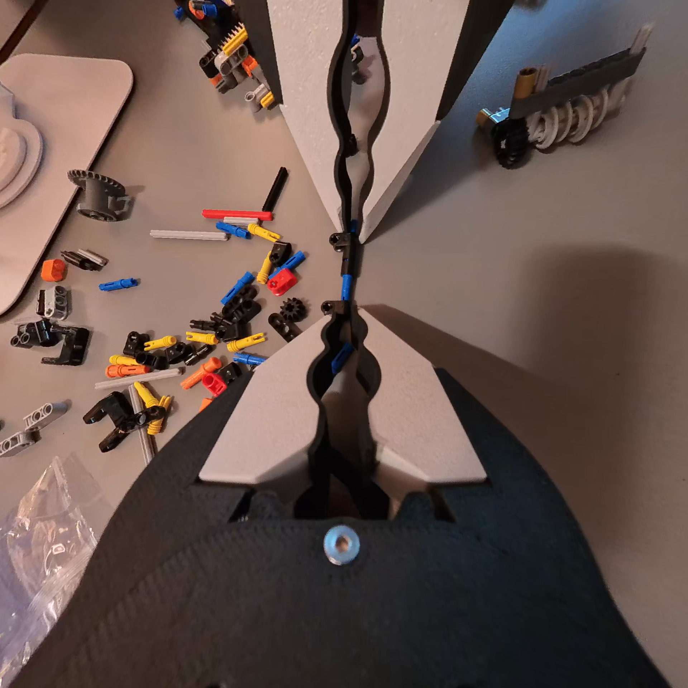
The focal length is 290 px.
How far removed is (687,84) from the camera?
145mm

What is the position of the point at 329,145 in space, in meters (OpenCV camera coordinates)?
(-0.006, -0.081, 0.118)

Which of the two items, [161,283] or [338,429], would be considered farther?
[161,283]

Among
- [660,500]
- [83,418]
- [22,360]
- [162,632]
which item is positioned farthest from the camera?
[22,360]

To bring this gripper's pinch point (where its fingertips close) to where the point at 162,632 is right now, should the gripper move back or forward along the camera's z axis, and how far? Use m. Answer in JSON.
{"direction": "back", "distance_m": 0.111}

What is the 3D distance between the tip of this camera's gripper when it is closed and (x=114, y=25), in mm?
345

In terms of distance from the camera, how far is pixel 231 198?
0.186 m

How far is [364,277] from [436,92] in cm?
7.9

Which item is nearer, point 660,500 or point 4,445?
point 660,500

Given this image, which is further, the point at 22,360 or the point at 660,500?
the point at 22,360

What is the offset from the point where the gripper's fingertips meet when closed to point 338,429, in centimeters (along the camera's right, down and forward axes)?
(-0.3, 5.8, -0.9)

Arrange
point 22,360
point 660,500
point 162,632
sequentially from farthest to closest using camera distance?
point 22,360 → point 660,500 → point 162,632

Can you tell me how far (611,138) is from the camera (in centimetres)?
14.7

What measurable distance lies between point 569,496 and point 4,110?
0.469 metres

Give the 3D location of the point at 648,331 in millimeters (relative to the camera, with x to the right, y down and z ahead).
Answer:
(133, -5, 126)

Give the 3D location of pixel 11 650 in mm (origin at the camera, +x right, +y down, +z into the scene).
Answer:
(-169, 156, 147)

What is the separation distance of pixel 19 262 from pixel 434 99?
0.934 feet

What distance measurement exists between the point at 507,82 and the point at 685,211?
11.4cm

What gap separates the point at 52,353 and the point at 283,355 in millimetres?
189

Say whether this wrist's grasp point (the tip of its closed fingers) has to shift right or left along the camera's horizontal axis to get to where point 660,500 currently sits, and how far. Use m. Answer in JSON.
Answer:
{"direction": "right", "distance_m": 0.124}

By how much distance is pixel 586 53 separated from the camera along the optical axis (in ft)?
0.523

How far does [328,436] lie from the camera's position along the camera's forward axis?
14.3 cm

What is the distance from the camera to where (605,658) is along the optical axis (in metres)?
0.038

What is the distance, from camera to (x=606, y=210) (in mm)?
140

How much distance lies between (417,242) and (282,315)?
0.272 ft

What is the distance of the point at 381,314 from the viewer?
0.497ft

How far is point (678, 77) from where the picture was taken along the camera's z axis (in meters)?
0.146
